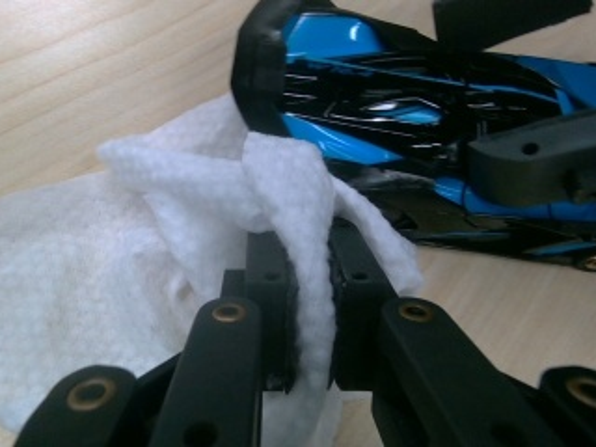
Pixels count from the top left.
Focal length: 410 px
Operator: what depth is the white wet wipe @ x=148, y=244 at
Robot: 9.1 centimetres
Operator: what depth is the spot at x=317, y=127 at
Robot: 10.6 centimetres
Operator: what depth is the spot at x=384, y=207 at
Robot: 10.1 centimetres
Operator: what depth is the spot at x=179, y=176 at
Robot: 8.4 centimetres
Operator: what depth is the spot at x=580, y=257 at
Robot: 12.9 centimetres
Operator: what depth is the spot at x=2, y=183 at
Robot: 10.6 centimetres
